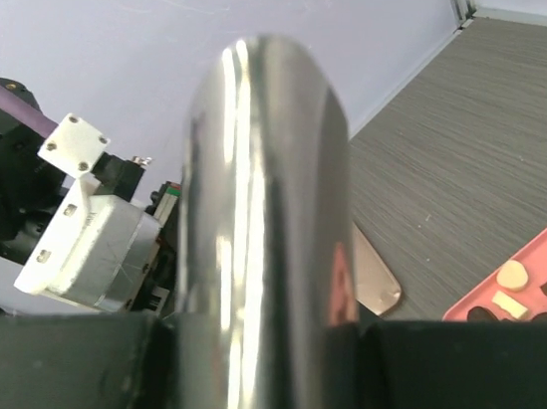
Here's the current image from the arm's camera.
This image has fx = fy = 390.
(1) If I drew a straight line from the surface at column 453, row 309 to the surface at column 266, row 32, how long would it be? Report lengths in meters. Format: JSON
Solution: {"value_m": 0.502}
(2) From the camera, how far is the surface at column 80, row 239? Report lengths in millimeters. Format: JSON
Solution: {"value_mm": 146}
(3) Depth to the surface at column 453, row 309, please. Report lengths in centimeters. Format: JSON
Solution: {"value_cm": 45.0}
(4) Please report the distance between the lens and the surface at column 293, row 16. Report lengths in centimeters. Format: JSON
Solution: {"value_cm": 64.8}
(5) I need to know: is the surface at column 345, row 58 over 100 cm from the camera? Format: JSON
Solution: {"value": false}
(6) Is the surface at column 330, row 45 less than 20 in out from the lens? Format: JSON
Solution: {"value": false}
